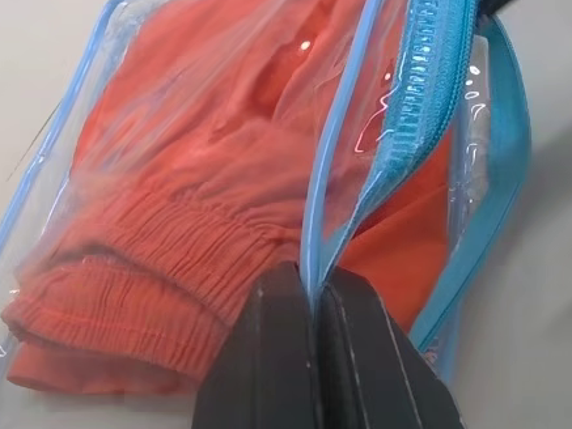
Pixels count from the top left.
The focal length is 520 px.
how far between the spot at (240, 264) and the spot at (225, 263)
(in mm) Tell me briefly.
I'd say 4 mm.
Give me the depth of the spot at (62, 336). (in mm) Tell me briefly.
Roughly 144 mm from the viewpoint.
What's the z-distance of the spot at (282, 96) from the camera? (in mm) Tell me briefly.
Close to 160 mm.
Which has the lower depth value, the spot at (450, 94) or the spot at (51, 347)? Tell me briefly.
The spot at (450, 94), I think.
What's the distance to the spot at (568, 194) from the camera position? (in mm) Tell me briefly.
Depth: 164 mm.
Distance, the spot at (282, 96) to the spot at (62, 336)? (in mm) Tell me briefly.
roughly 96 mm
